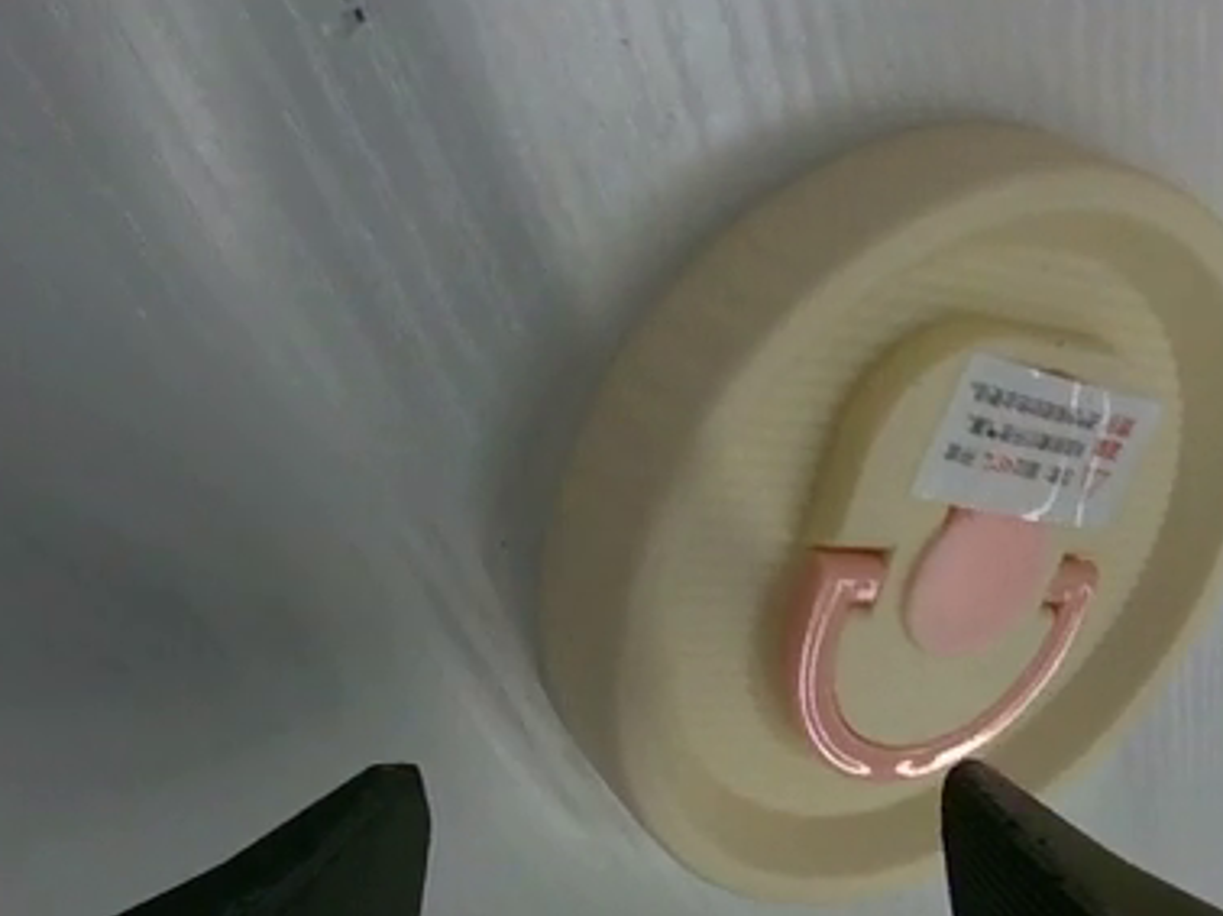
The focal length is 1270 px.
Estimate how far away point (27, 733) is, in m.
0.142
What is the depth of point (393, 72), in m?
0.124
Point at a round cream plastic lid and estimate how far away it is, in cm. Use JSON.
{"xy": [956, 267], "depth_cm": 15.4}
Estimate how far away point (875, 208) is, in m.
0.145
